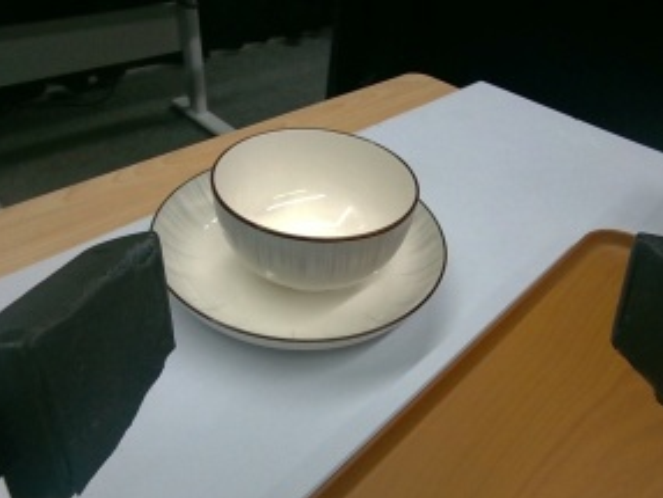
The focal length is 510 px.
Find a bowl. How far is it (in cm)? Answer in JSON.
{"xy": [314, 188], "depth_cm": 34.6}
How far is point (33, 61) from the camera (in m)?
1.46
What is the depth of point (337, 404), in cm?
26.0
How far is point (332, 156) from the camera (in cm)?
33.1
